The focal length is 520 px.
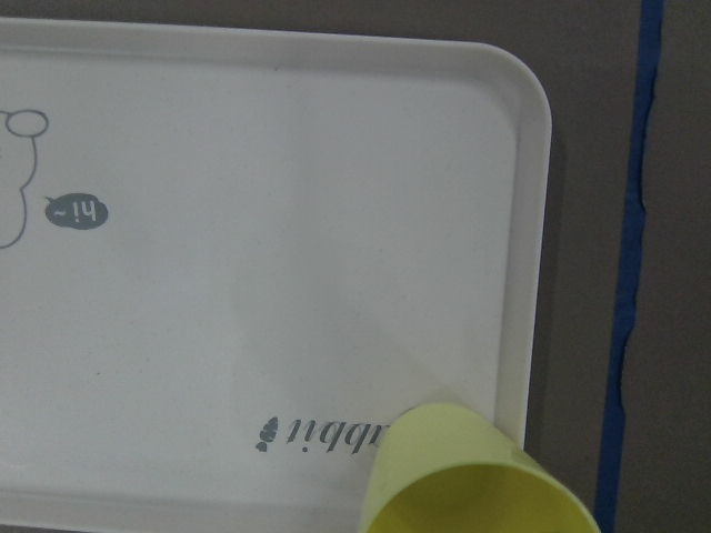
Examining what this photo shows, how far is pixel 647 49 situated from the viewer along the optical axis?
22.4 centimetres

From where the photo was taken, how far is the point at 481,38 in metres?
0.23

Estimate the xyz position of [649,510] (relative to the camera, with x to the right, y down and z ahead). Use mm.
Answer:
(134, 110, 235)

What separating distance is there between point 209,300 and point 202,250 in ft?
0.07

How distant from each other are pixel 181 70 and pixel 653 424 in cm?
26.3

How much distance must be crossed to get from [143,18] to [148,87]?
3.1 cm

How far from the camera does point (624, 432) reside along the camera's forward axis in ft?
0.77

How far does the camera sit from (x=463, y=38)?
0.739 feet

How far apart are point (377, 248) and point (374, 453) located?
9.3 cm

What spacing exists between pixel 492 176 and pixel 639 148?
6.6cm

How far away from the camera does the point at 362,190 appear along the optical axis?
228 millimetres

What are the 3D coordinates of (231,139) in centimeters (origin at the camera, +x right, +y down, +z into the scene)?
(-5.5, -5.7, 22.8)

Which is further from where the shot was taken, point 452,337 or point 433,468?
point 452,337

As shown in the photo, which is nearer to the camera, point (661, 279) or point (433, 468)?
point (433, 468)

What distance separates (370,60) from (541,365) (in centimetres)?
15.5

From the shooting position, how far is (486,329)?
9.00 inches

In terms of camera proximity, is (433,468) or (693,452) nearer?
(433,468)

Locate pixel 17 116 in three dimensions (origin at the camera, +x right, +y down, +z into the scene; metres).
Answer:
(-0.151, -0.068, 0.229)

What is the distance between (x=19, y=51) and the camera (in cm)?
22.7

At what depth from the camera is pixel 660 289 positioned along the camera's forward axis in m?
0.23

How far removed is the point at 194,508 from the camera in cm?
23.8
